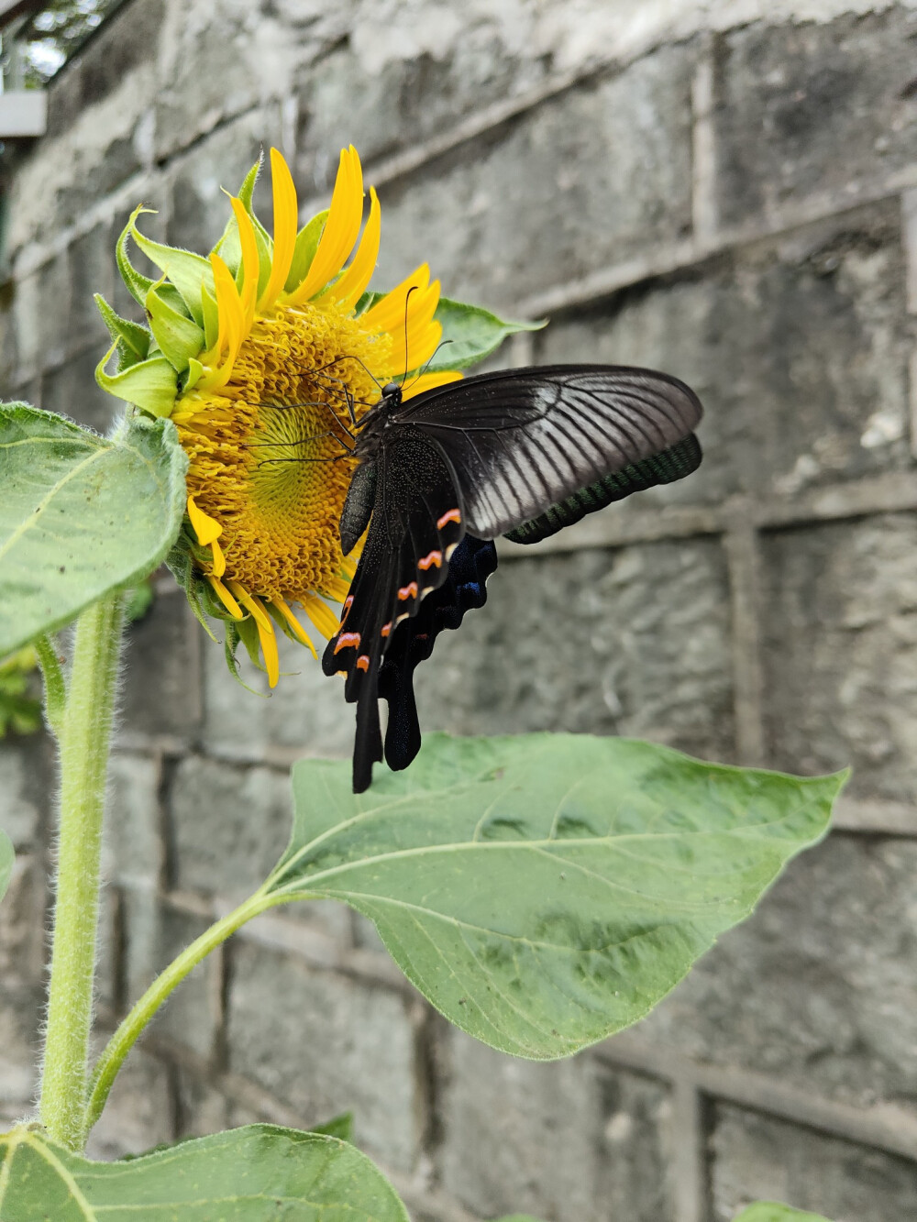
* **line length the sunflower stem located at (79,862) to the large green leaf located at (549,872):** 8.6 cm
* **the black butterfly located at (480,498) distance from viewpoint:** 24.8 cm
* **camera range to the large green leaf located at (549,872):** 25.1 cm
